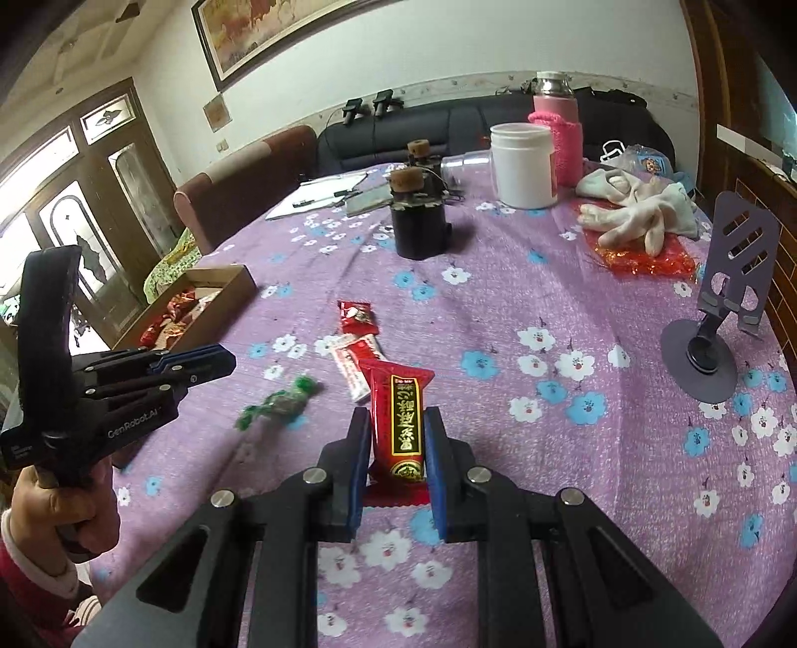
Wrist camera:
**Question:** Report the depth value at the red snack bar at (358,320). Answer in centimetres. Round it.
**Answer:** The red snack bar at (358,320) sits about 25 centimetres away.

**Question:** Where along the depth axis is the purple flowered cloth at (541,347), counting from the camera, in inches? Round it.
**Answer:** 8 inches, roughly.

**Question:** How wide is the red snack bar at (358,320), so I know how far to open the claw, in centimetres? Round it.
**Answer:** Something like 3 centimetres.

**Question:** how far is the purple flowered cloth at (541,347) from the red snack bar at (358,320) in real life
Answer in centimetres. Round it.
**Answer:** Somewhere around 15 centimetres.

